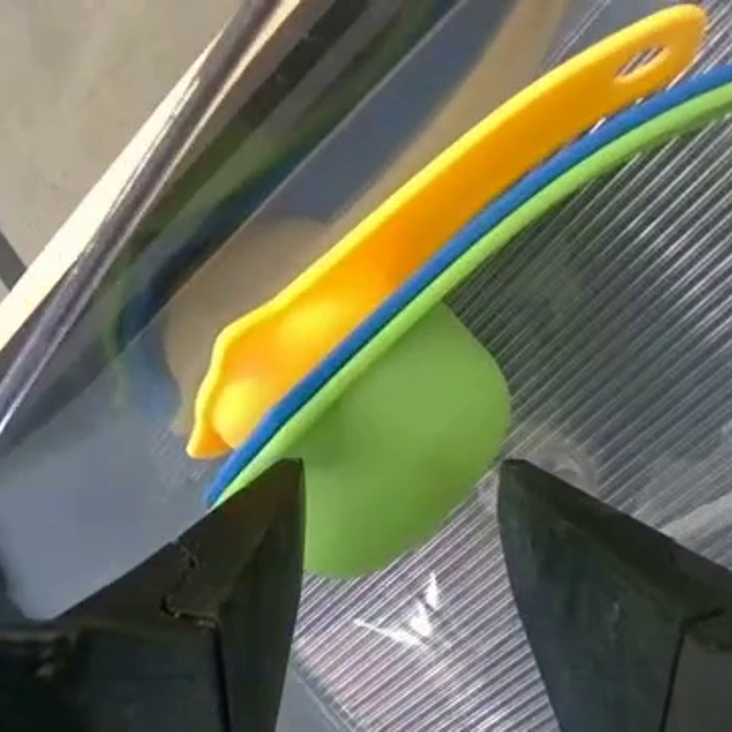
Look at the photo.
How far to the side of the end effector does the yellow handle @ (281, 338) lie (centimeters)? 2.1 centimeters left.
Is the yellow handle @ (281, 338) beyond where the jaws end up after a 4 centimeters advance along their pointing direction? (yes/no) No.
